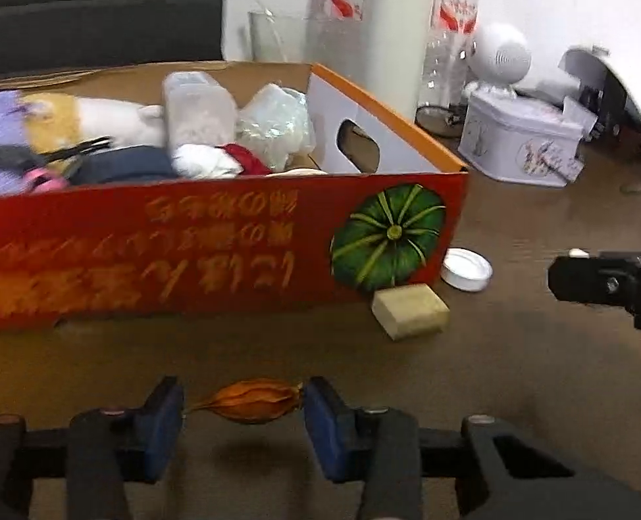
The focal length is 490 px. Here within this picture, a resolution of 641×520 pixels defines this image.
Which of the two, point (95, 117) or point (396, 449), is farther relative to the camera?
point (95, 117)

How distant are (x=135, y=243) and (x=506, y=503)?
0.522ft

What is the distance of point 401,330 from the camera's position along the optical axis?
0.221 m

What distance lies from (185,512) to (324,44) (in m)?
0.467

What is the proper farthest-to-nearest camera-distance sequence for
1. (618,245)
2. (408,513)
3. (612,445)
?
1. (618,245)
2. (612,445)
3. (408,513)

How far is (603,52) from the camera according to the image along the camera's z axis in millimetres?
604

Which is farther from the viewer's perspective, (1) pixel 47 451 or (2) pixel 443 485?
(2) pixel 443 485

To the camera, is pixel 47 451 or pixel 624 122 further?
pixel 624 122

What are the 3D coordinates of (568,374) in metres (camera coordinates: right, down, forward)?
(0.125, 0.055, 0.219)

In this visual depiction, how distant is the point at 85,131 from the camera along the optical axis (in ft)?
0.988

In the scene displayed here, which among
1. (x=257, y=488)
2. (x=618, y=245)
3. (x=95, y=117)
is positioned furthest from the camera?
(x=618, y=245)

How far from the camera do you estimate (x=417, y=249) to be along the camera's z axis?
0.232 metres

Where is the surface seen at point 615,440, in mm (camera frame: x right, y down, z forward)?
(138, 79, 185)

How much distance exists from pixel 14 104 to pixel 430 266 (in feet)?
0.871

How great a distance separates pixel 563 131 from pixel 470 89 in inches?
7.57

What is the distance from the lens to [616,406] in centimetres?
20.2

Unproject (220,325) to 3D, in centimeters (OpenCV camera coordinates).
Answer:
(-4.4, 2.9, 21.4)

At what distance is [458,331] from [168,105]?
0.753 feet

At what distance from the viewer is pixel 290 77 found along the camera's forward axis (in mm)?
386

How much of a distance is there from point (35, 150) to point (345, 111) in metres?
0.208

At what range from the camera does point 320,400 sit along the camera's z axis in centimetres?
11.9

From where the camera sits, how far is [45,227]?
0.162 m

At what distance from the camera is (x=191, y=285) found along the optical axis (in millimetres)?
202
